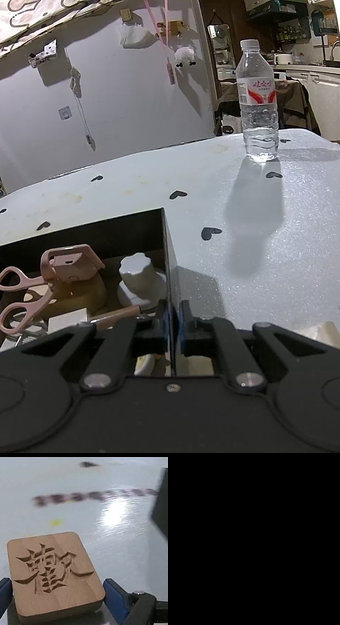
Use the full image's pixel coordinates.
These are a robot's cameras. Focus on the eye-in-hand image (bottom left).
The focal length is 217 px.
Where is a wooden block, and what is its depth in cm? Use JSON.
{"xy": [55, 576], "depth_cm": 14.1}
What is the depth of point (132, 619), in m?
0.077
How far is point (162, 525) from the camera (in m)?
0.223
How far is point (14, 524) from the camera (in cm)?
22.9
